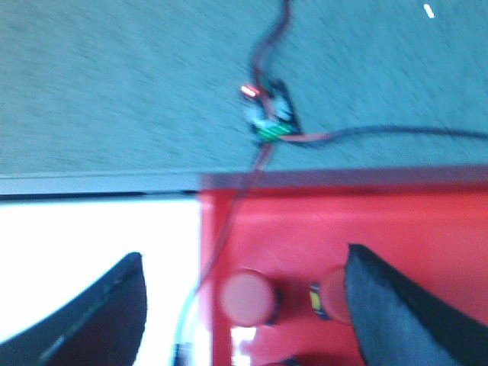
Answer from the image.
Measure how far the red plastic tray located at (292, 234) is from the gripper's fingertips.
229 mm

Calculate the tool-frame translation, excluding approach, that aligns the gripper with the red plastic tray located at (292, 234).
42 mm to the right and 100 mm down

